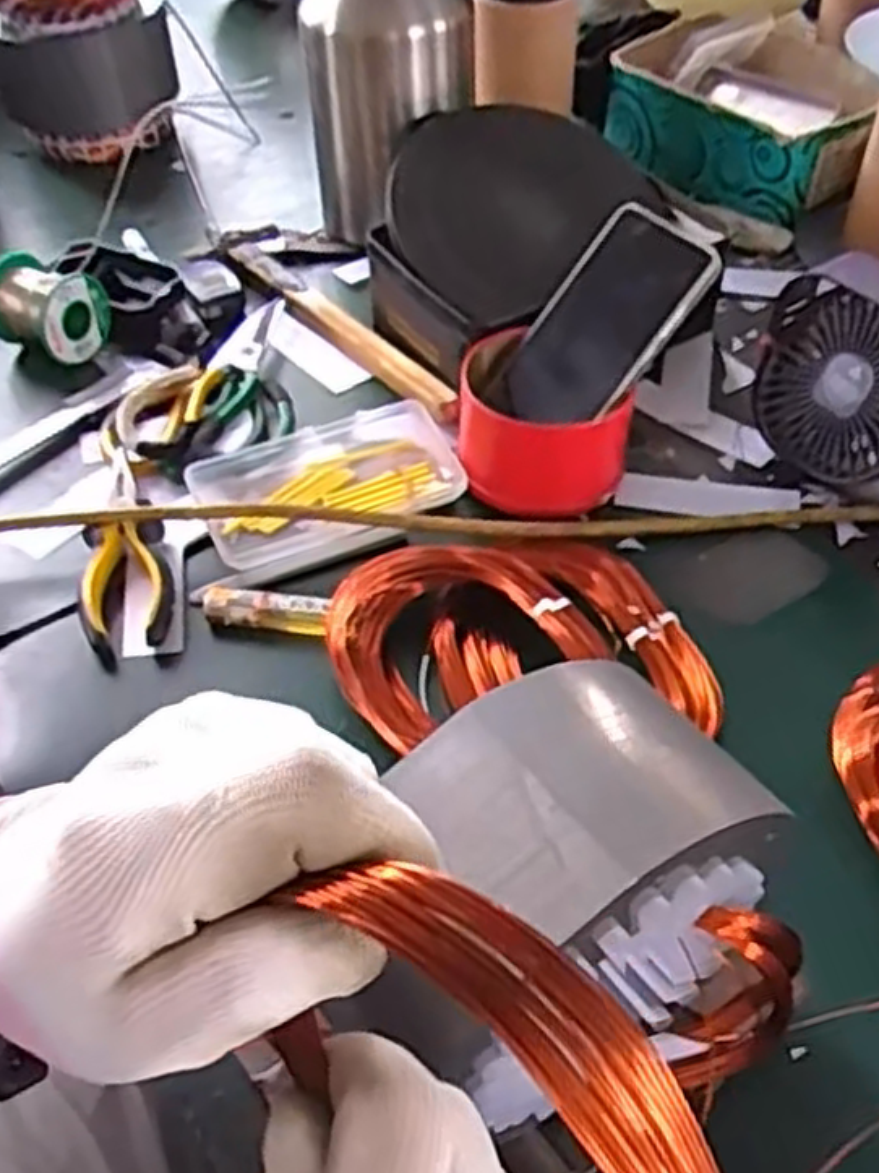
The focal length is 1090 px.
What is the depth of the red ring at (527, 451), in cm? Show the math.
Endpoints: (523, 331), (523, 519)
True size ≈ 11.4 cm
Size in pixels = 519 - 331 = 188 px
Depth = focal length * true size / size in pixels = 1090 * 11.4 / 188 = 66.1 cm
